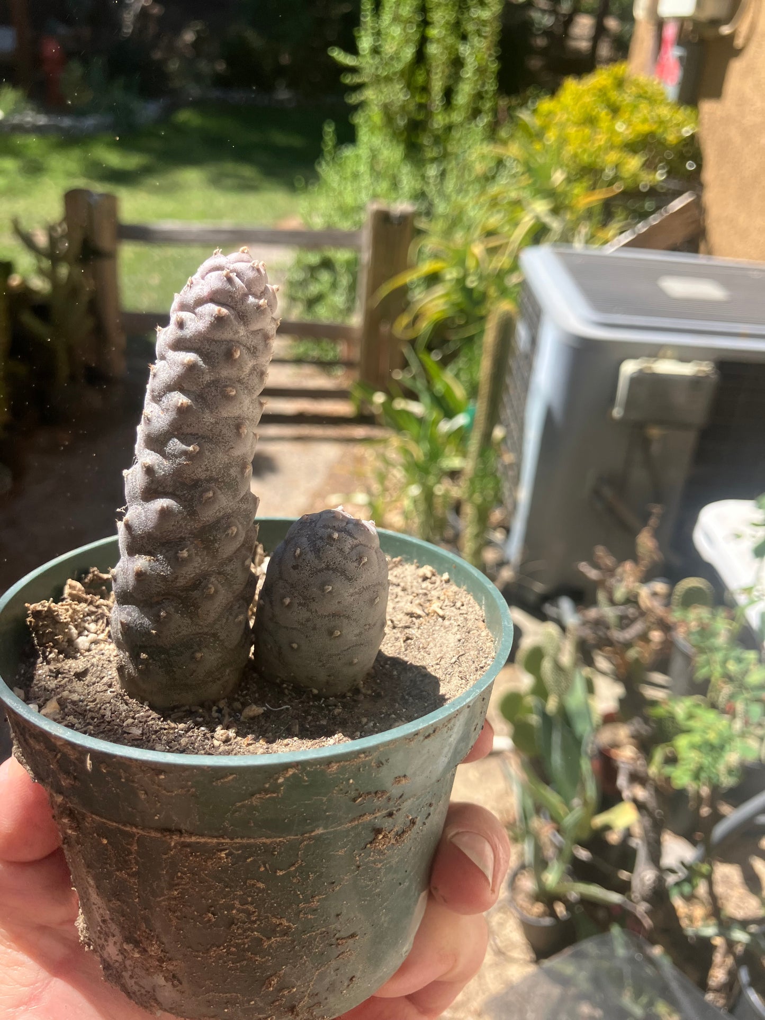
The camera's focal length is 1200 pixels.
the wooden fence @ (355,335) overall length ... 1.2 meters
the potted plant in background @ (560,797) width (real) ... 0.2 meters
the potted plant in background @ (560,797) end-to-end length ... 0.6 meters
